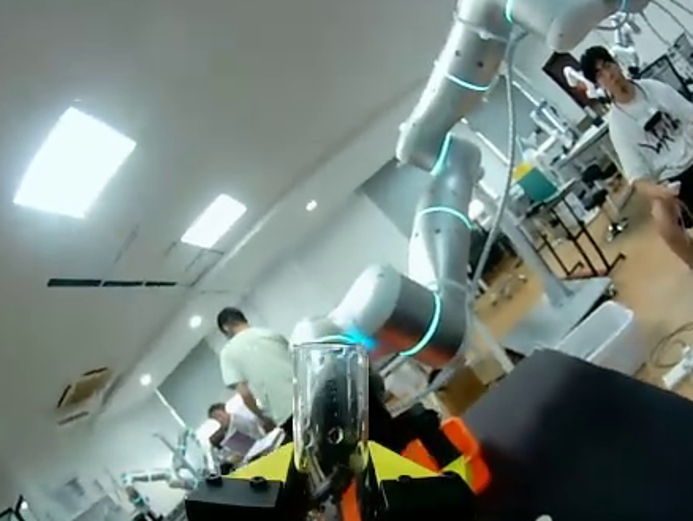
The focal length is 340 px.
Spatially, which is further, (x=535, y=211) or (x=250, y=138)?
(x=250, y=138)

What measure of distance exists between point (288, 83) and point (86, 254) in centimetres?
196.7

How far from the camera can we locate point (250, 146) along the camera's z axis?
2.68 m

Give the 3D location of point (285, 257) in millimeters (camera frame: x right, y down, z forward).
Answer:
(-978, -61, 5391)

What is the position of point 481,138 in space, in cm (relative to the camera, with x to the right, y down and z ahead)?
(241.2, -227.3, 545.7)

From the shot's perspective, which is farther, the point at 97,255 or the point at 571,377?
the point at 97,255

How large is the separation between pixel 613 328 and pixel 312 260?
4.53 meters

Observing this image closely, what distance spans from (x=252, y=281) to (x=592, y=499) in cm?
528.0

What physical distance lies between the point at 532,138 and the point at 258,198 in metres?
4.34

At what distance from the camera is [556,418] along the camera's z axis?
0.38m

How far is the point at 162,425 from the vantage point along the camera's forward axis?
16.182ft

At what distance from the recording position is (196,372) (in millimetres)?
5342

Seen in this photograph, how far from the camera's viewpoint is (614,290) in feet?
5.72

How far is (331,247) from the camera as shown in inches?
212.48

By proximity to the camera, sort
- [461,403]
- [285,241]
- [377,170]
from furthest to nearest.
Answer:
1. [377,170]
2. [285,241]
3. [461,403]

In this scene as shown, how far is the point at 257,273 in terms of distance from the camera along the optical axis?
5.14 m

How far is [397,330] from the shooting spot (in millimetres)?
410
